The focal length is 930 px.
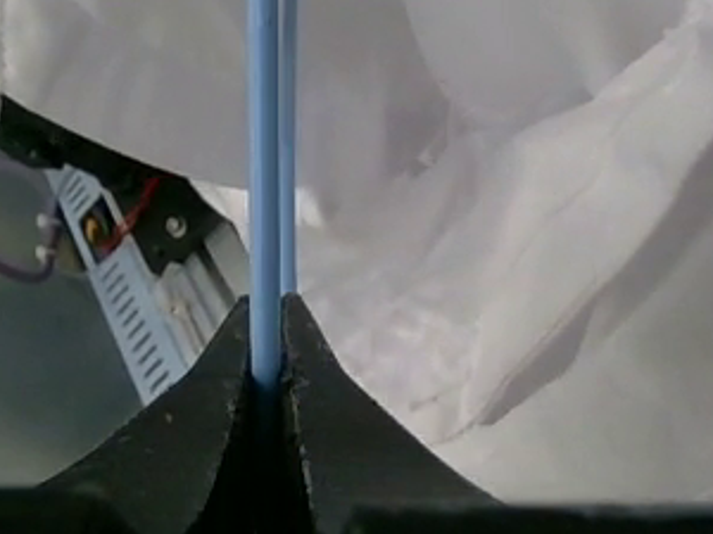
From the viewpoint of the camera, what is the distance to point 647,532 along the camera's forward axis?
35mm

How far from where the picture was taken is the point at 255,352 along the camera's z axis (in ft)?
0.385

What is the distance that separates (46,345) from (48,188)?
0.424 ft

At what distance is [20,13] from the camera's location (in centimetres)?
15.8

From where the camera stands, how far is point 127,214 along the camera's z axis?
623mm

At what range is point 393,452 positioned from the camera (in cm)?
8.8

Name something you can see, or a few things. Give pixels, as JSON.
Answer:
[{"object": "shirt", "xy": [554, 84]}]

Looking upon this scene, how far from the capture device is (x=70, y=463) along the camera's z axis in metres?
0.594

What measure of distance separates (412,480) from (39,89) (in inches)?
4.72

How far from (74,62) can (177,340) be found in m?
0.414

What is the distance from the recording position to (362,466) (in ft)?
0.278

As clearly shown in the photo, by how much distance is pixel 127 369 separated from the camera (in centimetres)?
59.0

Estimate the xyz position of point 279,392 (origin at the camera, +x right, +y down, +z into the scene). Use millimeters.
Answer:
(-9, 14, 107)

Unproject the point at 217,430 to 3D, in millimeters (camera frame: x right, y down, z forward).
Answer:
(-14, 16, 92)
